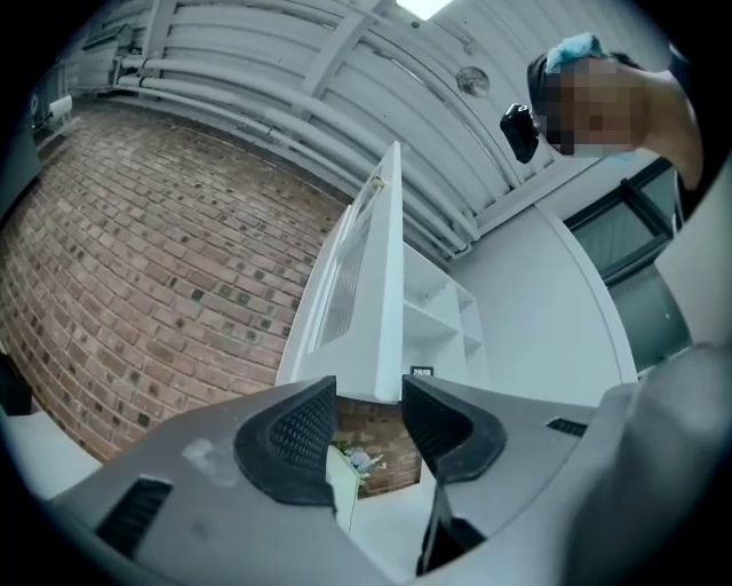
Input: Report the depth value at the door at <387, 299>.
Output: 5.2 in
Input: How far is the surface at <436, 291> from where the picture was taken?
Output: 39.1 in
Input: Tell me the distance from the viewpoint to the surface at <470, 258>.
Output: 63.9 in
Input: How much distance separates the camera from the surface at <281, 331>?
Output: 23.6 in
